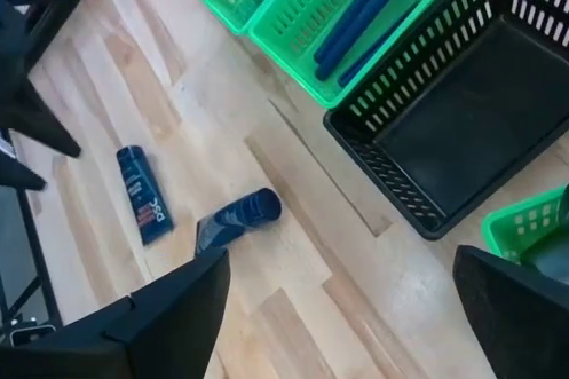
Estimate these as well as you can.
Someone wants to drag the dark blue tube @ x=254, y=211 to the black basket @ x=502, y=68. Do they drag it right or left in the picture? right
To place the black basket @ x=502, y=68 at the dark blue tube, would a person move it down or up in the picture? down
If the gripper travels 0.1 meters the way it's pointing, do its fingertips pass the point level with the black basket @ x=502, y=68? No
